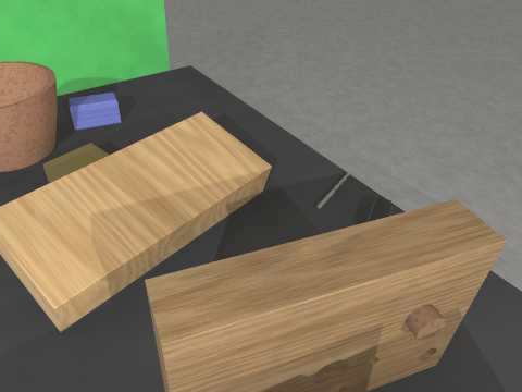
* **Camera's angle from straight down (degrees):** 52°
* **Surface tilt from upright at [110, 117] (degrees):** 0°
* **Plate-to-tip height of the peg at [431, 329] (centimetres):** 0.8 centimetres
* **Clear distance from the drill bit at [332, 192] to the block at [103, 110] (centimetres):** 22.1 centimetres
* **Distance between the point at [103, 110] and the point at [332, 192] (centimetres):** 23.4 centimetres
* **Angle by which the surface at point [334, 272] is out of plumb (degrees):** 90°
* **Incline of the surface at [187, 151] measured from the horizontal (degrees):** 14°
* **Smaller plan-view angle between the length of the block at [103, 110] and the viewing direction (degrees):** 65°
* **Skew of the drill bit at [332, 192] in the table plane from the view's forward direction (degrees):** 31°
